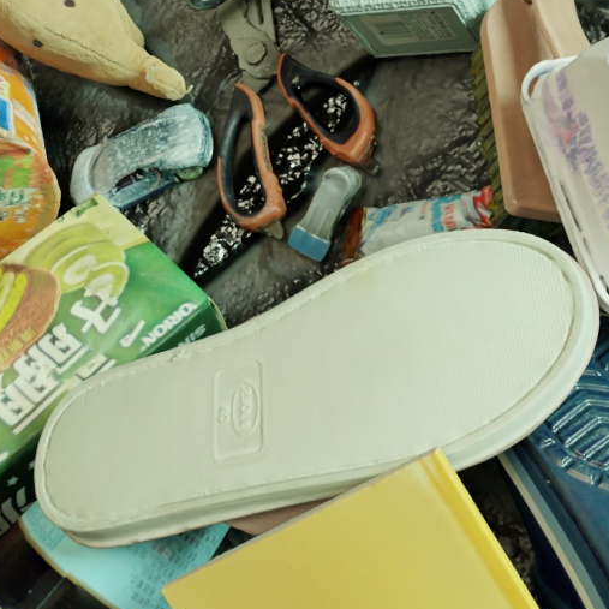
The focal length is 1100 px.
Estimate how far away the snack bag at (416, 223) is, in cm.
60.0
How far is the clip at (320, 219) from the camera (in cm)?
62.9
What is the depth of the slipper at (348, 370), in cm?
49.6
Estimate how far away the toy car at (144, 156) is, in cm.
70.1
